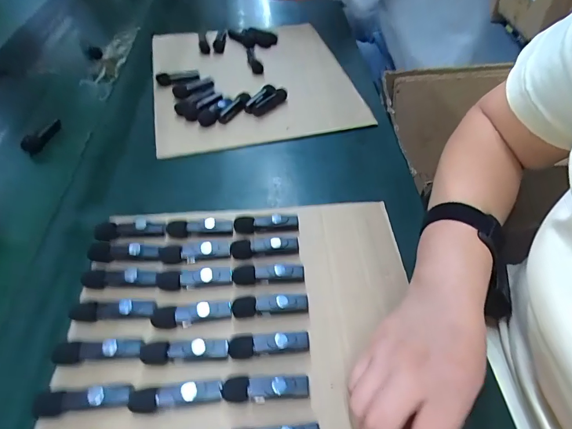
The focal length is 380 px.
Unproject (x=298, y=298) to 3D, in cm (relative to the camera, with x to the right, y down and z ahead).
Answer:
(1.2, 7.4, 33.3)

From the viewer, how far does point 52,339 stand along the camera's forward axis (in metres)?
0.334

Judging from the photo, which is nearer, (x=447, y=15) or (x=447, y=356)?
(x=447, y=356)

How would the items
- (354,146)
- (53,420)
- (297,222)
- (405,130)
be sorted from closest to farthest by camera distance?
(53,420) < (297,222) < (354,146) < (405,130)

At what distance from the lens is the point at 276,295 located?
32.9 cm

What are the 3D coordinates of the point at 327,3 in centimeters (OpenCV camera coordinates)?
(7.7, -39.1, 69.5)

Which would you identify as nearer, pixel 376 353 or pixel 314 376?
pixel 376 353

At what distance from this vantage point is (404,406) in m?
0.224

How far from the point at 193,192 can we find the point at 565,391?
0.389m

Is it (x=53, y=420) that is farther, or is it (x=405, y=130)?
(x=405, y=130)

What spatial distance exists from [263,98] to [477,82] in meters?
0.507

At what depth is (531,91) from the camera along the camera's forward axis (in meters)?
0.277

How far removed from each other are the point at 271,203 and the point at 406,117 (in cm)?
49.8

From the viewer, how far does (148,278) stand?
0.353 meters

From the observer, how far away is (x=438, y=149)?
836 millimetres

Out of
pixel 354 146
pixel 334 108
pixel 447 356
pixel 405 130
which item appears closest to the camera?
pixel 447 356

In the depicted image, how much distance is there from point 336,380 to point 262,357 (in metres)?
0.062

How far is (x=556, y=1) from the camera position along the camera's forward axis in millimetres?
1420

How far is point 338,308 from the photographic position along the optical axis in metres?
0.335

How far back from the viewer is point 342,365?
0.993 feet

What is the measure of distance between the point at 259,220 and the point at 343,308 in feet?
0.400

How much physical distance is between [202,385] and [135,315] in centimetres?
9.0

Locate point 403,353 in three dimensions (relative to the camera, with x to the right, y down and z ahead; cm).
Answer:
(7.8, 9.2, 24.2)
